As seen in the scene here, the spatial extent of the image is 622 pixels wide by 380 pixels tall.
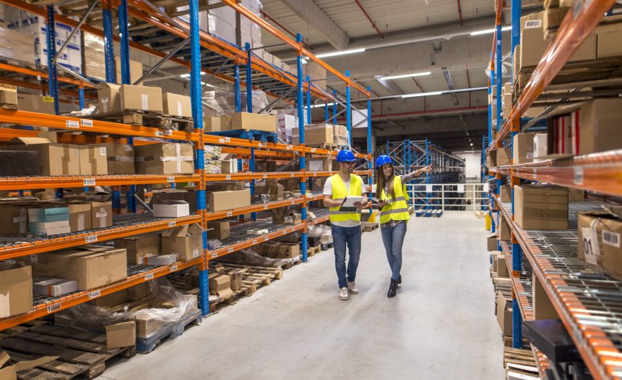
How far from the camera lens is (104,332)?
13.9 feet

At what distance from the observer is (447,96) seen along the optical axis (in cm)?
2125

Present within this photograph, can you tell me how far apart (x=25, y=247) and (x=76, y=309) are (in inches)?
62.7

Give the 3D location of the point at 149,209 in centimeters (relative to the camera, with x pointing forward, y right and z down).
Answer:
(511, -211, 25)

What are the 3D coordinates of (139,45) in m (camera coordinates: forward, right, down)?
(6.59, -2.90, -2.44)

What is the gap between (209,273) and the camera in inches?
233

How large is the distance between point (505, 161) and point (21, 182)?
5.47m

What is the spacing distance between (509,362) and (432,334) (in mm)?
1170

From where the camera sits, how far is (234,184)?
6.41m

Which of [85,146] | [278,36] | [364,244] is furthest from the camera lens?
[364,244]

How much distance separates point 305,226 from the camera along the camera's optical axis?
26.2ft

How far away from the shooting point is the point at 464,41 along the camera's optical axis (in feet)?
39.9

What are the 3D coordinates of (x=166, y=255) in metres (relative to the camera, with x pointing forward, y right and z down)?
(4.66, -1.72, 0.79)

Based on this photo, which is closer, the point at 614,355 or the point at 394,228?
the point at 614,355

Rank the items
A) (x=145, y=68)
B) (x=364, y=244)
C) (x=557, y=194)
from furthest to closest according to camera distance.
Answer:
(x=145, y=68) → (x=364, y=244) → (x=557, y=194)

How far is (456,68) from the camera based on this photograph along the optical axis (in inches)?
567

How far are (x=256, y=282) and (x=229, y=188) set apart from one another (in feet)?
5.07

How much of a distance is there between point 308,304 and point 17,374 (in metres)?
3.24

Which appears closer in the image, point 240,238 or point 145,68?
point 240,238

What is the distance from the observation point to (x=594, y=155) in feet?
4.04

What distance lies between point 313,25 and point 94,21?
5.63m

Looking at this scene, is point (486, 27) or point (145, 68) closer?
point (486, 27)

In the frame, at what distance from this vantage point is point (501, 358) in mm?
3770
